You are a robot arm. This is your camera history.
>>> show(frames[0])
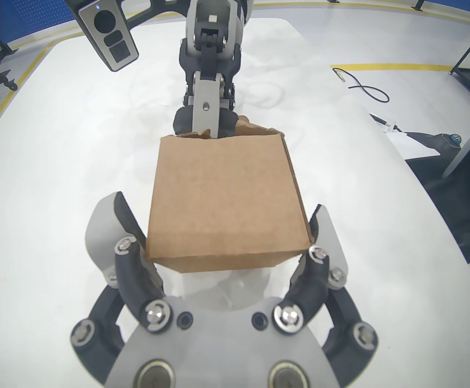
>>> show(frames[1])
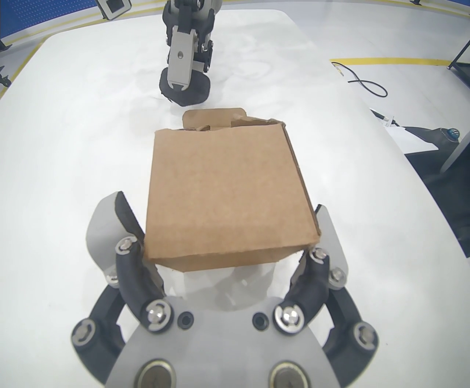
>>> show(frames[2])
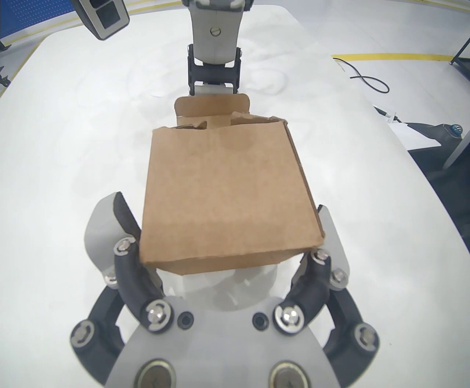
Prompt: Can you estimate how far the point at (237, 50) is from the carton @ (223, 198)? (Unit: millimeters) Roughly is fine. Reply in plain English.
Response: distance from the carton @ (223, 198) to the point at (237, 50) is roughly 150 mm

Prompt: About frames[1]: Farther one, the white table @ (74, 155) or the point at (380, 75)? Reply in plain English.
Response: Of the white table @ (74, 155) and the point at (380, 75), the more distant from the viewpoint is the point at (380, 75).

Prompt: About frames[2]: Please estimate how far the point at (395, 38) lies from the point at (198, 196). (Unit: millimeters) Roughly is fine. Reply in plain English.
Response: The estimated distance from the point at (198, 196) to the point at (395, 38) is 2624 mm.

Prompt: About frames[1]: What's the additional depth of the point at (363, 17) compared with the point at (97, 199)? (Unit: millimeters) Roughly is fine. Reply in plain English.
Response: Depth-wise, the point at (363, 17) exceeds the point at (97, 199) by 1569 mm.

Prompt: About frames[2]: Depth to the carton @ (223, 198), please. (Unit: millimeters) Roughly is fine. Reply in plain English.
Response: From where the picture was taken, the carton @ (223, 198) is about 85 mm away.

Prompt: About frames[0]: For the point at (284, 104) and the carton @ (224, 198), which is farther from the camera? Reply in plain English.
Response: Of the point at (284, 104) and the carton @ (224, 198), the more distant from the viewpoint is the point at (284, 104).

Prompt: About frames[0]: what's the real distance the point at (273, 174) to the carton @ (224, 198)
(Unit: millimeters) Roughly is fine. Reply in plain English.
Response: In the real scene, the point at (273, 174) and the carton @ (224, 198) are separated by 32 mm, point to point.

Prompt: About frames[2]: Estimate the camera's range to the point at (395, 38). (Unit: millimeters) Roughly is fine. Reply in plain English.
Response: In camera coordinates, the point at (395, 38) has a depth of 1455 mm.

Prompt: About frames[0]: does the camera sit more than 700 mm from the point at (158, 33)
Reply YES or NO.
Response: NO.

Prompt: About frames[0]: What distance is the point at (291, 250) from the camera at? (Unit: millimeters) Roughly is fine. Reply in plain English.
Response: The point at (291, 250) sits 83 mm from the camera.

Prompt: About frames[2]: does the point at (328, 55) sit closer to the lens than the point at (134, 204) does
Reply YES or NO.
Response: NO.

